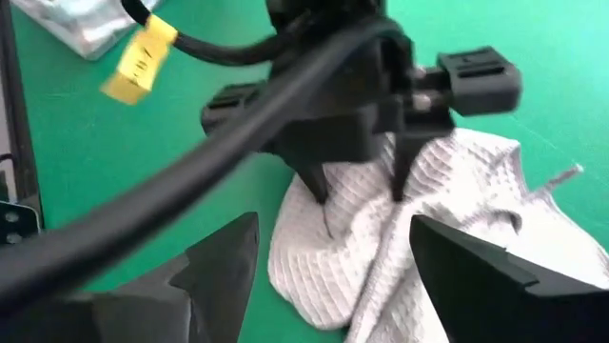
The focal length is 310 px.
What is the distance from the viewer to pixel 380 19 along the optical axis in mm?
106

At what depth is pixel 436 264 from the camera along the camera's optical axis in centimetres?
8.9

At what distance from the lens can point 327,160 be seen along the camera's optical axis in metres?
0.142

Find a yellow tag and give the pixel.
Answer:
(141, 59)

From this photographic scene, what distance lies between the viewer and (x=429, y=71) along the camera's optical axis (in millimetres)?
144

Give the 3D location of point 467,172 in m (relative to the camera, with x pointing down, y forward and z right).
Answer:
(-0.001, 0.198, 0.103)

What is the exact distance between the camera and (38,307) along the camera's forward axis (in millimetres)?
35

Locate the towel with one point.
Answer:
(457, 210)

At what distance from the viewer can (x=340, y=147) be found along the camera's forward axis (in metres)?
0.134

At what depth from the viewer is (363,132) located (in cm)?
12.5

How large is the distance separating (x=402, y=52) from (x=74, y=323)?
0.121 m

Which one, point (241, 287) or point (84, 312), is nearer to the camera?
point (84, 312)

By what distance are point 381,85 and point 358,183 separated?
0.094m

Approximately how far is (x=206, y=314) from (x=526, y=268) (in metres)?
0.069

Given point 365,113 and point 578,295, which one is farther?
point 365,113

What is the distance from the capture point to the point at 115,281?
248 mm

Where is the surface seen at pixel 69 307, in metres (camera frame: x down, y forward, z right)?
(0.015, 0.034, -0.027)

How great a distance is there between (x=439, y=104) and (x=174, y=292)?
134 mm
